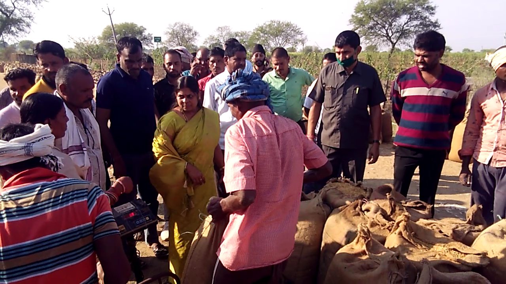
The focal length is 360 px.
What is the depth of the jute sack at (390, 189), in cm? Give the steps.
Edges: (371, 195), (406, 198)
True size: about 28.9 cm
Apparent size = sqrt((406 - 371)^2 + (198 - 195)^2) = 35 px
Distance from the camera = focal length * true size / apparent size = 360 * 28.9 / 35 = 297.3 cm
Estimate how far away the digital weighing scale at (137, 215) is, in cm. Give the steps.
Edges: (116, 224), (151, 211)
True size: about 24.4 cm
Apparent size = sqrt((151 - 116)^2 + (224 - 211)^2) = 37 px
Distance from the camera = focal length * true size / apparent size = 360 * 24.4 / 37 = 237.4 cm
